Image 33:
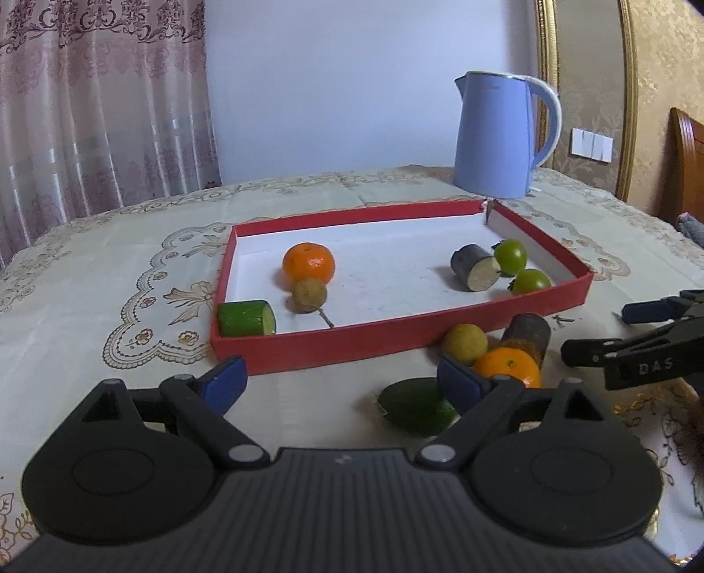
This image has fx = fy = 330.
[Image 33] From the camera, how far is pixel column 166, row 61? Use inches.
approximately 33.4 in
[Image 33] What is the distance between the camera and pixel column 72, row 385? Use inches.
approximately 6.9 in
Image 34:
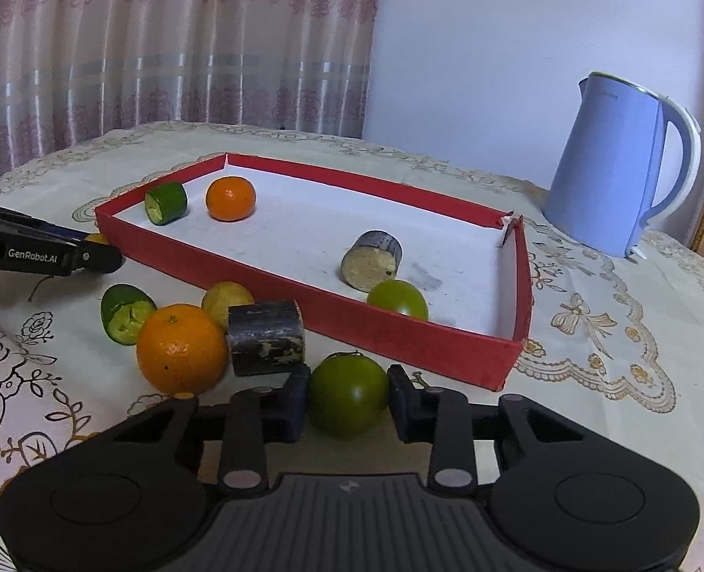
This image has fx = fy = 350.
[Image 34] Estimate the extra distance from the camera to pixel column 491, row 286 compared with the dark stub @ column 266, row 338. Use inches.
approximately 4.4 in
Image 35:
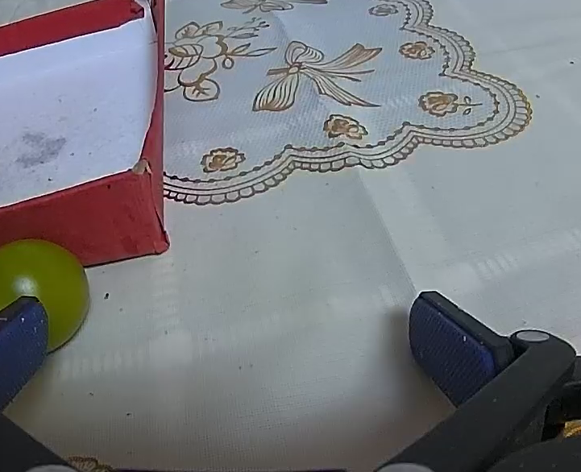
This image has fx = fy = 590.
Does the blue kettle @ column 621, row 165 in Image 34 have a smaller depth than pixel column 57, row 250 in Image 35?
no
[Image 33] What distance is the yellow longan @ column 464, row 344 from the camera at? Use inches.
approximately 7.4 in
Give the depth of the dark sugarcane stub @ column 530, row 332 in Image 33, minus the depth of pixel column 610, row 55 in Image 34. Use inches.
-17.8 in
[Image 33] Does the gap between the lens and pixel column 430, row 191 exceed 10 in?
yes
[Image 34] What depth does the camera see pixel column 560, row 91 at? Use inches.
approximately 31.2 in
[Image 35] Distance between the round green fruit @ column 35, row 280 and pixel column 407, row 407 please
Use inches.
approximately 4.2 in
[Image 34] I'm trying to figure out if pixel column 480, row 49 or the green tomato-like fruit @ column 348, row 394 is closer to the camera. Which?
the green tomato-like fruit @ column 348, row 394
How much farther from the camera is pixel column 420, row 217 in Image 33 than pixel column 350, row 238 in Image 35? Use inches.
6.9 in
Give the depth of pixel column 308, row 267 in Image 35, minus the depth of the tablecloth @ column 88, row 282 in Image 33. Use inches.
-4.6 in
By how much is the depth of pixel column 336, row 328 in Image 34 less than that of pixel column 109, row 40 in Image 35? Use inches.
5.4 in
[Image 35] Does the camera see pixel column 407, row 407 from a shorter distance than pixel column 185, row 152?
yes
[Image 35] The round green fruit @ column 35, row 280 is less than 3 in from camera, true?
no
